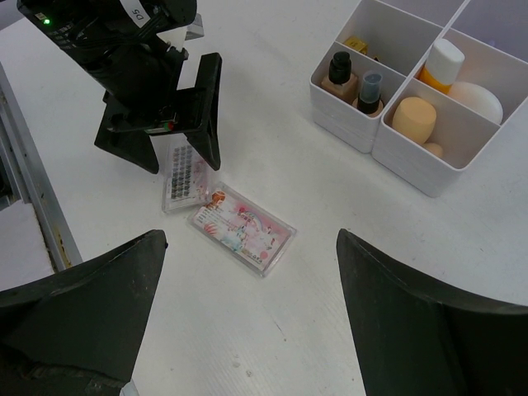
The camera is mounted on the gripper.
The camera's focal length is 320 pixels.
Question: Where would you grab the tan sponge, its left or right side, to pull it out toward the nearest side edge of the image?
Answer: Right

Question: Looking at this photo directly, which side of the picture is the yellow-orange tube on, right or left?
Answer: Right

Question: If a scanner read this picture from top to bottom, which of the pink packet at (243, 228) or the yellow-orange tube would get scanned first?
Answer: The yellow-orange tube

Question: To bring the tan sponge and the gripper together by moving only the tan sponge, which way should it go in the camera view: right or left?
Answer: Left

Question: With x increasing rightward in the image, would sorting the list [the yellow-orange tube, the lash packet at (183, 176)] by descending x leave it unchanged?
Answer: Yes

